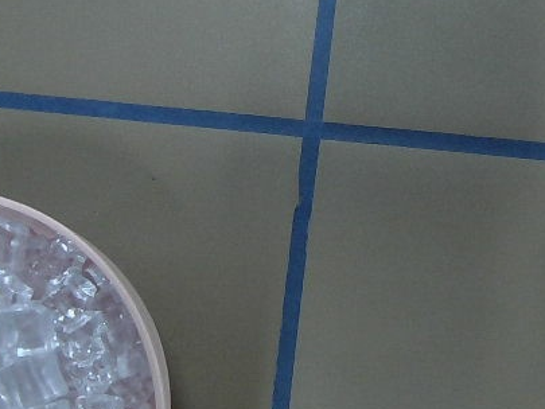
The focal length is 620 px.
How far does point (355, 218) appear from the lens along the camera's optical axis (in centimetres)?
35.4

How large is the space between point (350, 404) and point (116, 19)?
264mm

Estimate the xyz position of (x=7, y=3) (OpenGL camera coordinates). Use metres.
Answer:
(-0.162, 0.123, -0.383)

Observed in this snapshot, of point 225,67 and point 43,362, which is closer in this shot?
point 43,362

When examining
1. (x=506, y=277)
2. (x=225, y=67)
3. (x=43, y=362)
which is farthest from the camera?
(x=225, y=67)

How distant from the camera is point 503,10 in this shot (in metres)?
0.353

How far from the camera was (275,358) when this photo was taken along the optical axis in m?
0.354

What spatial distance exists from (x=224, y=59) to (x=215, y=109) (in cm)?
3.0

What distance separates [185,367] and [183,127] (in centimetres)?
14.0

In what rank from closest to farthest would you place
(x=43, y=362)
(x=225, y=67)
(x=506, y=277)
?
(x=43, y=362)
(x=506, y=277)
(x=225, y=67)

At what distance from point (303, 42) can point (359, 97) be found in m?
0.046

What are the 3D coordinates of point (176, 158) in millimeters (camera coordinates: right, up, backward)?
(-56, 27, -367)

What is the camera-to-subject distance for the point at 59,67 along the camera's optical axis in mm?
377

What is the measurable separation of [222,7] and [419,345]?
0.742 feet

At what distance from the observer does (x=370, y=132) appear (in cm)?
35.6

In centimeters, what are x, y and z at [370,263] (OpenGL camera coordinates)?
(5.6, -3.3, -35.2)

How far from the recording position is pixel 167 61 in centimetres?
37.1

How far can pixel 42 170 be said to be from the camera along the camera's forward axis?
1.230ft

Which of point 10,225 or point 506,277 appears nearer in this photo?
point 10,225

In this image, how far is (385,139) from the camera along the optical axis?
0.355 metres

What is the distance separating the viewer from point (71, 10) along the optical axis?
1.242 feet

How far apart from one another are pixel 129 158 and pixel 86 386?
5.22 inches

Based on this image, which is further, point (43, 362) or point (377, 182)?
point (377, 182)
